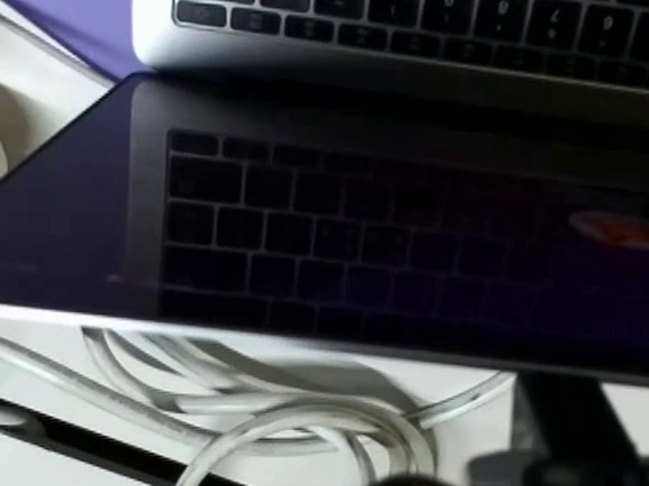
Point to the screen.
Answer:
(360, 251)

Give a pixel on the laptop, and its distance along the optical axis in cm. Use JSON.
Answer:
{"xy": [541, 94], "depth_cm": 35.6}

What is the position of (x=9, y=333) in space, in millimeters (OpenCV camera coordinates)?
(-134, 40, 418)

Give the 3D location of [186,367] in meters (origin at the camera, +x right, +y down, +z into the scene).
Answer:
(-0.057, 0.052, 0.401)

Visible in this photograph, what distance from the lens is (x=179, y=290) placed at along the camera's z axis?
0.587ft

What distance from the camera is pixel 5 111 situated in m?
0.38

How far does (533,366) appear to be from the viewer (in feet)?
0.54

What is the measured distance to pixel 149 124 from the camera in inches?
11.49

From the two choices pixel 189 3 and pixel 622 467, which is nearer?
pixel 622 467

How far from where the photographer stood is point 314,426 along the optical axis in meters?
0.40

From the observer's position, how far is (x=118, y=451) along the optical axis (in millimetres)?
446

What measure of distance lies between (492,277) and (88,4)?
21.9cm

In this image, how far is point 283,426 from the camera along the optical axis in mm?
392

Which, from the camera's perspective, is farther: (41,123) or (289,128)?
(41,123)

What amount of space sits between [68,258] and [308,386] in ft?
0.80

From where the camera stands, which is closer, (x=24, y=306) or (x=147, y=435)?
(x=24, y=306)

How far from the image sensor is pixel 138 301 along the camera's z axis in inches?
6.77

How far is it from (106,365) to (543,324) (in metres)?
0.26

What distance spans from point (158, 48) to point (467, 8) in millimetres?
111
